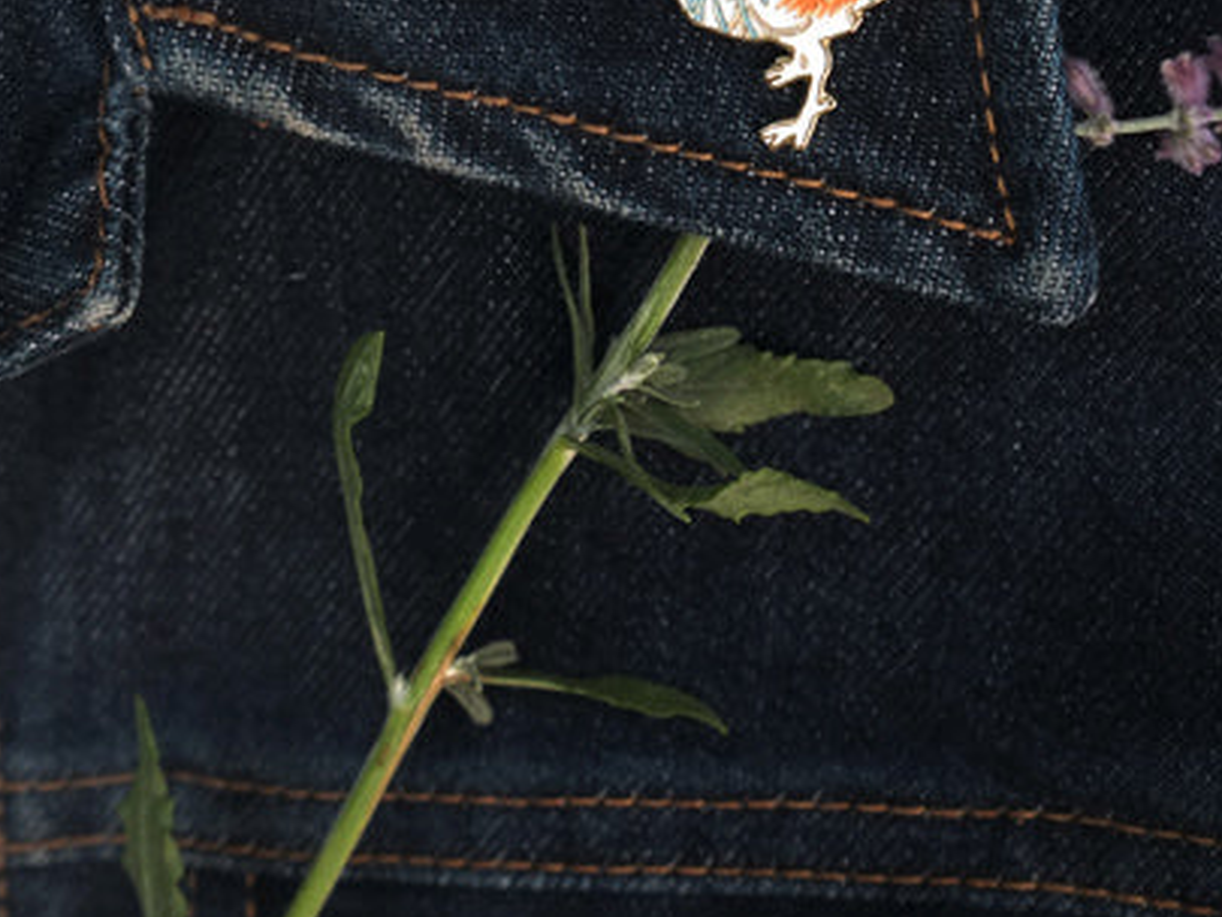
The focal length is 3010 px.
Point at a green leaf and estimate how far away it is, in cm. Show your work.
Pixel: (351, 484)
Edges: (354, 342), (396, 704)
Size in pixels = sqrt((396 - 354)**2 + (704 - 342)**2) = 364 px
Actual size ~ 2.9 cm
Depth = focal length * actual size / size in pixels = 3010 * 2.9 / 364 = 24.0 cm
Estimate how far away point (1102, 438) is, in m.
0.297
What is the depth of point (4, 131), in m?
0.274
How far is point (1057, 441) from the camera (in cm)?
29.7
